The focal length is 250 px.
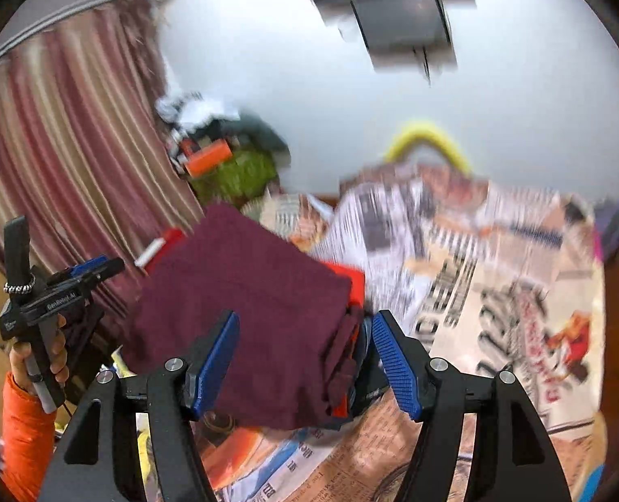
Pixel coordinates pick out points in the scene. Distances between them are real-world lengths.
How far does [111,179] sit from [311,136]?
126.4 cm

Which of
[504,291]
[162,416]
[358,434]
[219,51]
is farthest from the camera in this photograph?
[219,51]

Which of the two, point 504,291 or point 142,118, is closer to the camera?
point 504,291

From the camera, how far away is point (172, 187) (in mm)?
1456

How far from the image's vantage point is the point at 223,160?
1263mm

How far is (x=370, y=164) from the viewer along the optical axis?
4.413 ft

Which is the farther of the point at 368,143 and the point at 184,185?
the point at 184,185

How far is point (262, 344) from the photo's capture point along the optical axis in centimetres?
24.9

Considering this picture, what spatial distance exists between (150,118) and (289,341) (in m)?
1.752

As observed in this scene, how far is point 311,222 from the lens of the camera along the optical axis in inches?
36.13

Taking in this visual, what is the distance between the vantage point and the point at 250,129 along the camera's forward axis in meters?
1.274

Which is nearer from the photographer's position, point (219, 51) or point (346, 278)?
point (346, 278)

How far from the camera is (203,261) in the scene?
0.317 metres

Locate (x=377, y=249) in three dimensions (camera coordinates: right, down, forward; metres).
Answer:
(0.135, -0.003, 0.487)

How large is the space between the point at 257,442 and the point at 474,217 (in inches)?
24.26

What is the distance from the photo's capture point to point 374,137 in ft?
3.973

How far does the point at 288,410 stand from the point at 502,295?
1.273 feet

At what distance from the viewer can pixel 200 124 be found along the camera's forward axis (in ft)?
3.861

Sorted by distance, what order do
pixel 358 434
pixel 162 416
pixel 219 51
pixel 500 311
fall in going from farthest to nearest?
pixel 219 51, pixel 500 311, pixel 358 434, pixel 162 416

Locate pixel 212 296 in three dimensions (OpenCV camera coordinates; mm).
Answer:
(-116, 54, 282)

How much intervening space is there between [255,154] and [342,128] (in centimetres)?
54.8

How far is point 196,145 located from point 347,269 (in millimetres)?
1293

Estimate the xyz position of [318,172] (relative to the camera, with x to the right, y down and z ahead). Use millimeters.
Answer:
(58, -502, 1550)
